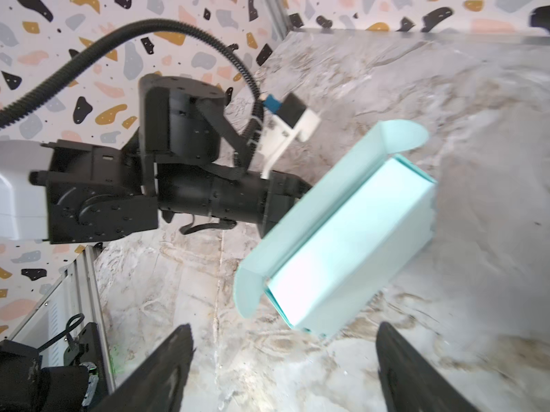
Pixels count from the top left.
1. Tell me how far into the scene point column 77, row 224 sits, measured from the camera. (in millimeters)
It's 186 mm away.
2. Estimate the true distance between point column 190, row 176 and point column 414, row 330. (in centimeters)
Just about 25.8 cm.
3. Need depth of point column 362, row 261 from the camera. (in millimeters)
It's 174 mm away.
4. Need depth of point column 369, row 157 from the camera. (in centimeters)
That's 19.4 cm.
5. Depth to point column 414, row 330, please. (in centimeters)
About 21.8 cm.
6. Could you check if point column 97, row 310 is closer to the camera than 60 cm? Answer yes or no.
Yes
